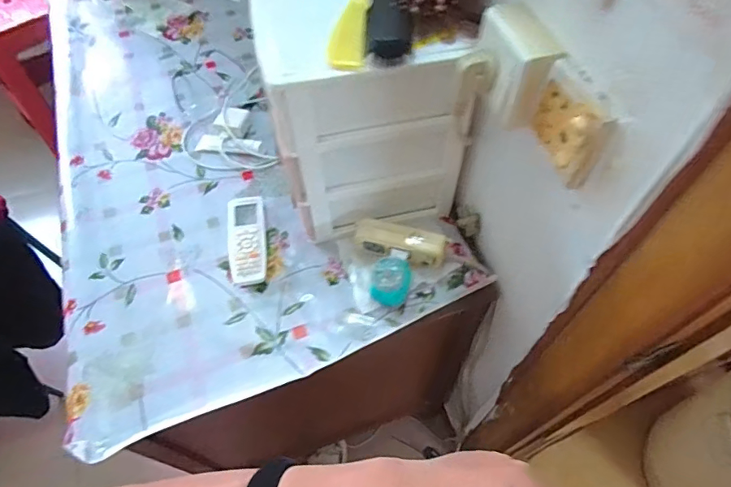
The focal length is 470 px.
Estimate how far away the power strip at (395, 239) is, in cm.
71.0
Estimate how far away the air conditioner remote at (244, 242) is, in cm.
72.7
